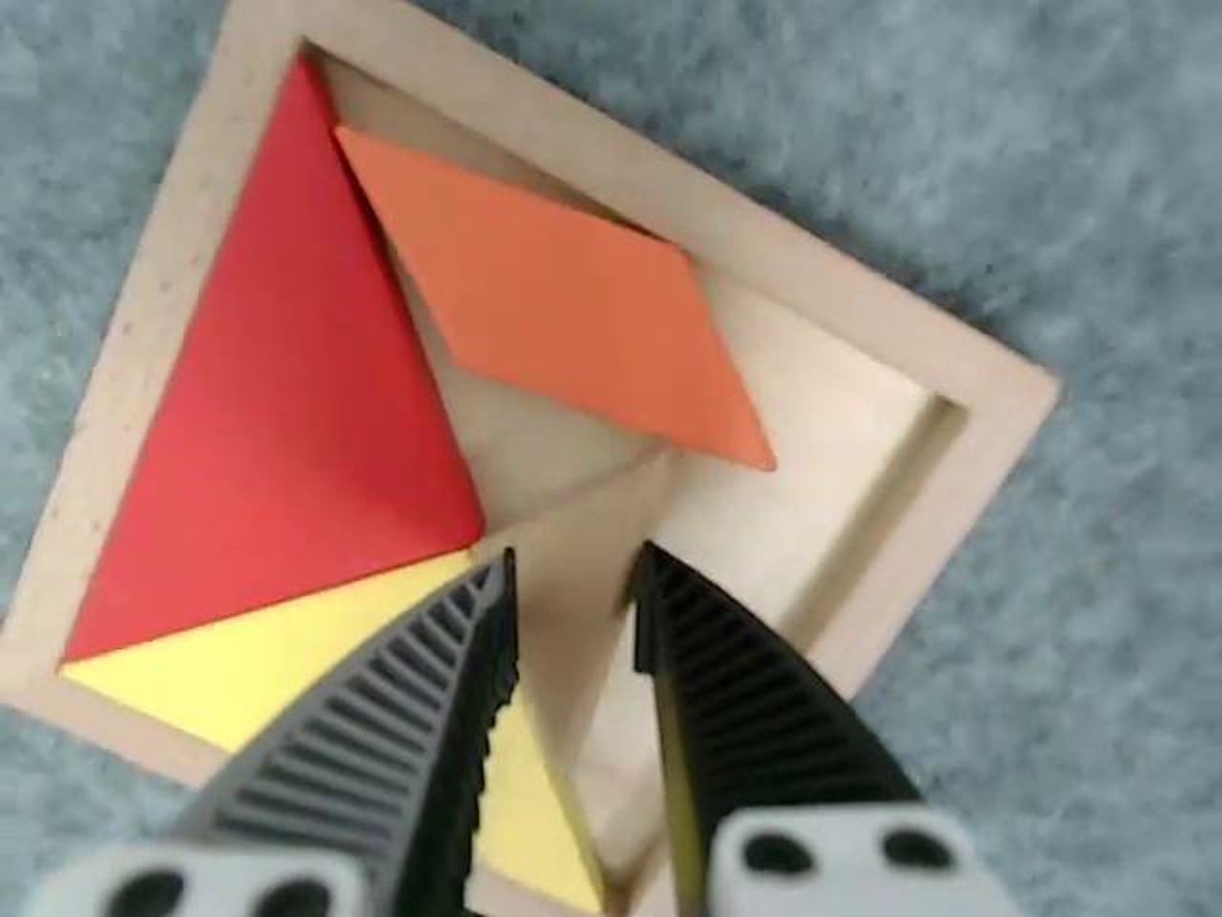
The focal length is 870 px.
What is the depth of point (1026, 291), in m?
0.105
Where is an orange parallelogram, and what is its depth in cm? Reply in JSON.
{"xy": [552, 295], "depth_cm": 10.4}
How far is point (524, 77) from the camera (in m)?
0.095
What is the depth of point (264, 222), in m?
0.101
